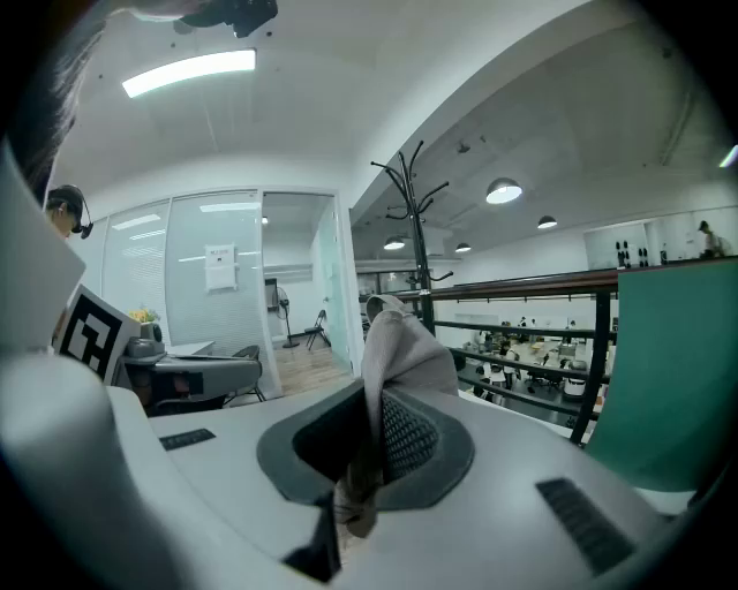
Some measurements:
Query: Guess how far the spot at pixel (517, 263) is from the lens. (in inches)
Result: 171.7 in
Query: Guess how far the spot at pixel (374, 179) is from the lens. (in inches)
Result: 61.3 in
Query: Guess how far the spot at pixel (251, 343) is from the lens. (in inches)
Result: 62.4 in
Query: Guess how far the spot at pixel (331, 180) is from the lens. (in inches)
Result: 78.3 in
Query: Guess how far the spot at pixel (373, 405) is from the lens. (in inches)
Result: 3.7 in
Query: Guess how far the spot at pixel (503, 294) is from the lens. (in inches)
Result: 28.6 in
